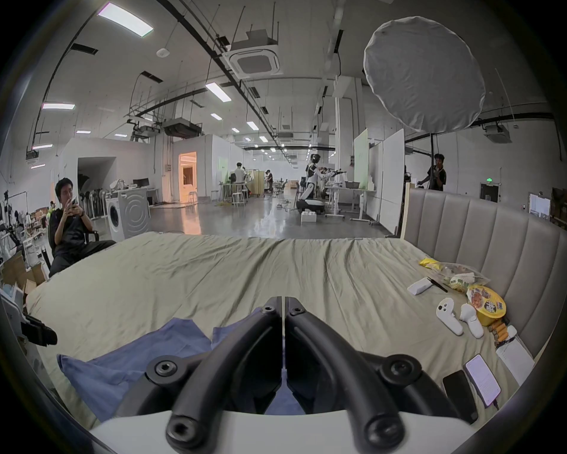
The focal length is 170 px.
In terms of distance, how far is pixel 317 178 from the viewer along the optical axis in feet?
13.66

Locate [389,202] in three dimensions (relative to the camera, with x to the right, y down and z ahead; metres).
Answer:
(1.910, -0.434, 2.643)

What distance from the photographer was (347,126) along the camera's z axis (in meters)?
5.05

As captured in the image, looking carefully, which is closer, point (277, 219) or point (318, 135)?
point (277, 219)

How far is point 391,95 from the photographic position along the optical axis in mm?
722

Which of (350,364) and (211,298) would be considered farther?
(211,298)

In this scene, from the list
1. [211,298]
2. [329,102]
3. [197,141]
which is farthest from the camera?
[197,141]

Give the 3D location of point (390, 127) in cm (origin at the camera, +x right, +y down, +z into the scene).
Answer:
(450.1, -418.8, 537.7)

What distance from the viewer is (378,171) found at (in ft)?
10.38

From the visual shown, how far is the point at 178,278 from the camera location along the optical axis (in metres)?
0.54

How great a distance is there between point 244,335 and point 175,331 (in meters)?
0.40

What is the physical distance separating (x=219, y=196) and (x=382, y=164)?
608.6cm

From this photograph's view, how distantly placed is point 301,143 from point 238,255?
752.4cm

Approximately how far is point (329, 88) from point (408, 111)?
244.66 inches

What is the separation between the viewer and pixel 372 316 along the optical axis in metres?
0.38

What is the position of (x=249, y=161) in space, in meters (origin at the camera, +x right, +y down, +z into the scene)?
(-1.517, -2.949, 7.128)

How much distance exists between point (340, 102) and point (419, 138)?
4.57 metres

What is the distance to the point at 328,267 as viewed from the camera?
66.2 centimetres

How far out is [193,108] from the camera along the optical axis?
17.363ft

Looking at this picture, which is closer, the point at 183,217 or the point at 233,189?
the point at 183,217

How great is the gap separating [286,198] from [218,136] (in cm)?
438.9

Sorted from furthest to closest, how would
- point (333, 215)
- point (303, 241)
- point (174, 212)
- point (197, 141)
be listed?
point (197, 141) → point (174, 212) → point (333, 215) → point (303, 241)

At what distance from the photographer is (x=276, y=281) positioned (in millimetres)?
568
